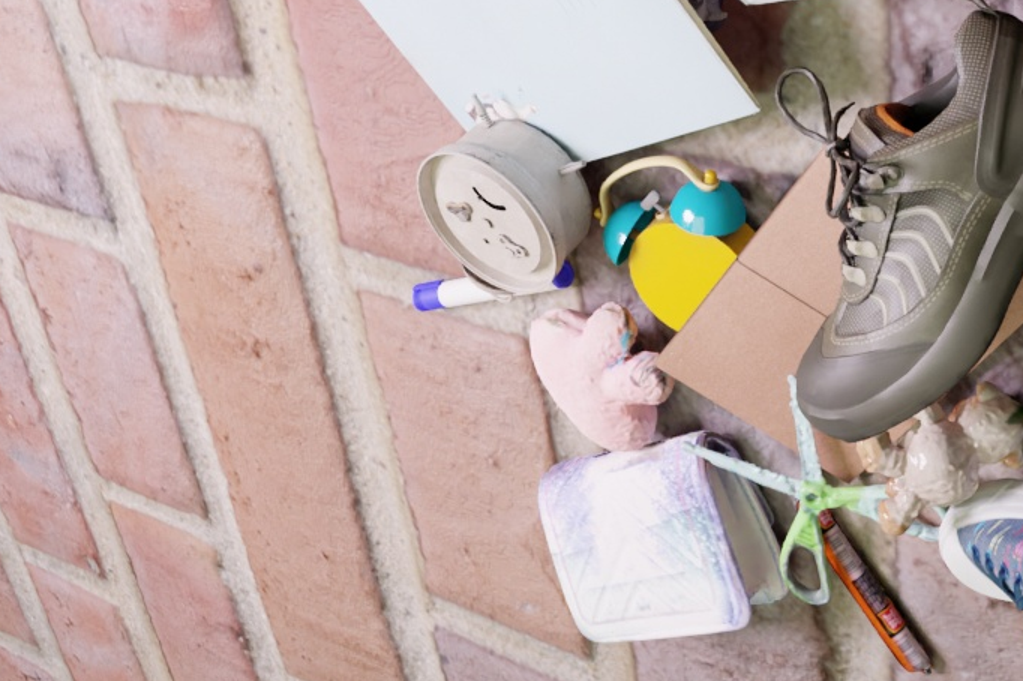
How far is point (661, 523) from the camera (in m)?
0.892
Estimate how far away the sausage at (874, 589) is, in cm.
87.6
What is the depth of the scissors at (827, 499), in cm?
83.4
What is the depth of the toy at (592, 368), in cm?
87.8
